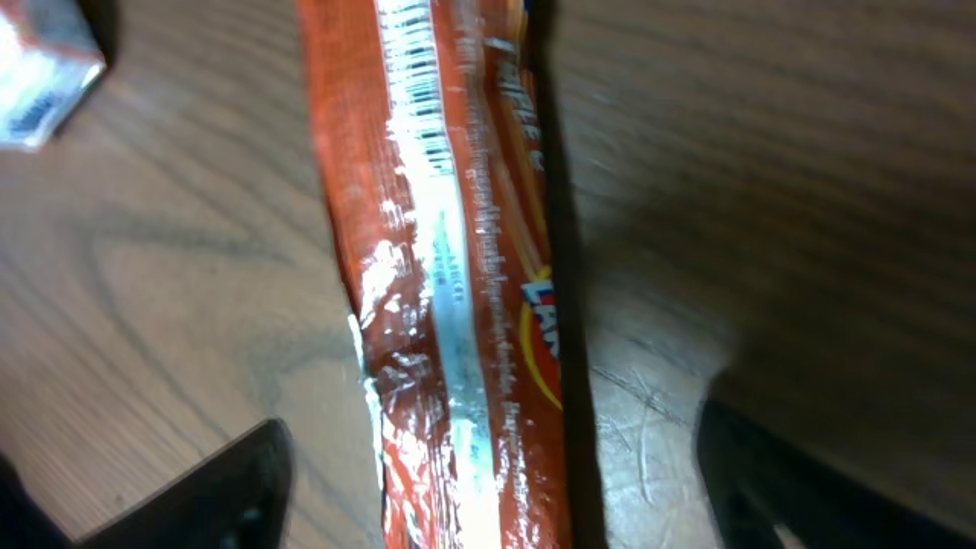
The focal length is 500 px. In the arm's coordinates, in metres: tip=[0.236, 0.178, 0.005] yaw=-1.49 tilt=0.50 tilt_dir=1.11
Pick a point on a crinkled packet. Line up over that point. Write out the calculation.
Crinkled packet: pixel (421, 84)
Where the gripper would land: (482, 454)
Offset right in the image ~ -0.011 m
Offset up in the image ~ 0.068 m
Image right, in the arm's axes = (cos(yaw), sin(yaw)) = (cos(-1.49), sin(-1.49)) = (0.081, -0.997)
Image up, in the arm's axes = (-sin(yaw), cos(yaw)) = (0.997, 0.081)
Move = offset right * image right + offset up * image up = -0.011 * (0.081, -0.997) + 0.068 * (0.997, 0.081) = (0.067, 0.016) m
Target = tip + move = (0.236, 0.178) + (0.067, 0.016) = (0.303, 0.194) m
Distance to move = sqrt(0.067**2 + 0.016**2) = 0.069 m
Already lined up (within 0.02 m)? 0.069 >= 0.02, so no
